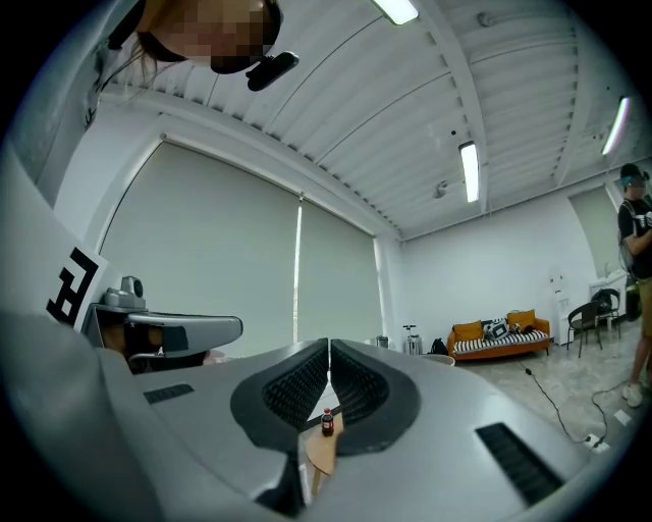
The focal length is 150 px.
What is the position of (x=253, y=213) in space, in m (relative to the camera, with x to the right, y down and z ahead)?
(-0.804, -0.511, 1.498)

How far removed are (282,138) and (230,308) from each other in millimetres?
1940

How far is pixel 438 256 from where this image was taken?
122.80 inches

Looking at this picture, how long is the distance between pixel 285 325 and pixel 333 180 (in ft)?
6.601

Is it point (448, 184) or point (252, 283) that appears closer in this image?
point (252, 283)

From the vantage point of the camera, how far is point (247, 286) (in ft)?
4.256

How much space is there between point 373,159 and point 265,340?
2493 mm

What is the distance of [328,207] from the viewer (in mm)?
2294

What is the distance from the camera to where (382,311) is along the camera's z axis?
2725 millimetres

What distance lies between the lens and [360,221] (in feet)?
8.901

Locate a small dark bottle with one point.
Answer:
[327,420]

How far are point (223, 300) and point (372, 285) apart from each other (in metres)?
2.306

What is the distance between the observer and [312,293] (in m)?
1.760

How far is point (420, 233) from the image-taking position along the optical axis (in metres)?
3.397

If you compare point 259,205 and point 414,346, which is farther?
point 414,346

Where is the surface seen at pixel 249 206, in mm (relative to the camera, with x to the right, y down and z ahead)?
(-852, -591, 1484)

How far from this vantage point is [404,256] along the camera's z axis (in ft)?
12.251

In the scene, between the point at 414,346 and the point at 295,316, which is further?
the point at 414,346
